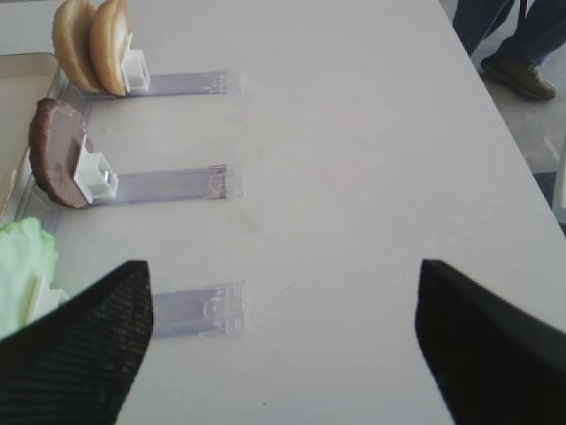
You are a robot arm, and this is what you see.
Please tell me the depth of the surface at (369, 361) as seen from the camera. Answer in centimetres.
31
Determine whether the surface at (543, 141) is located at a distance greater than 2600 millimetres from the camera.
no
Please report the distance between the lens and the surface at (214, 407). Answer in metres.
0.29
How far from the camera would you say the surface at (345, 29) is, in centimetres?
56
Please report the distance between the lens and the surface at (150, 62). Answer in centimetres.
52
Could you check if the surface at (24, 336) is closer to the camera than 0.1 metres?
yes
